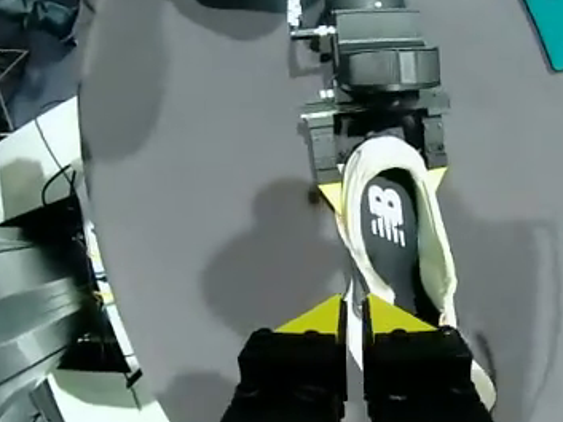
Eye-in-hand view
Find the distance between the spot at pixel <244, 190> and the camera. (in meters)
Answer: 0.360 meters
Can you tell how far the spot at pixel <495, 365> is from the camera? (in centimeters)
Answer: 32.9 centimeters
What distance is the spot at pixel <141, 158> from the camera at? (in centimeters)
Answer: 37.7 centimeters
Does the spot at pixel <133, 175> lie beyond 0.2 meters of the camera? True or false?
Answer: true
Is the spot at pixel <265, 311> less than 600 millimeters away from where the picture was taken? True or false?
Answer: true
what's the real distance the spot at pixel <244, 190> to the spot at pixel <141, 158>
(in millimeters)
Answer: 136 millimeters
